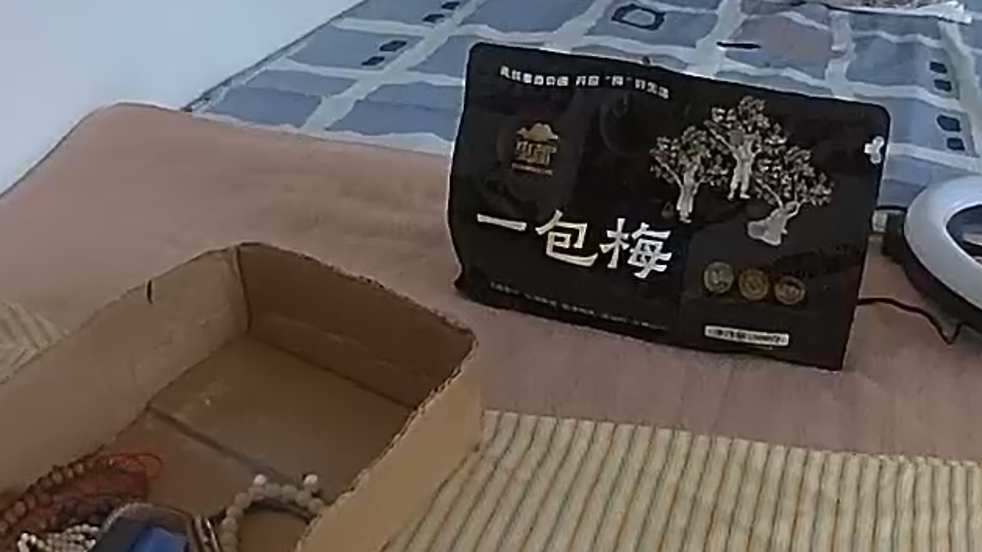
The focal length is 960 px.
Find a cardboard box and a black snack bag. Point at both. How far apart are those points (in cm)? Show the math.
Cardboard box: at (250, 362), depth ≈ 49.3 cm
Black snack bag: at (675, 208), depth ≈ 51.9 cm
Offset in the image plane ≈ 24.2 cm
Depth offset = 51.9 - 49.3 = 2.6 cm
Total distance = sqrt(offset in the image plane^2 + depth offset^2) = sqrt(24.2^2 + 2.6^2) = 24.3 cm
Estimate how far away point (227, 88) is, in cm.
89.4
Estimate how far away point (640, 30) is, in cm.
105.4
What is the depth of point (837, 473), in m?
0.45
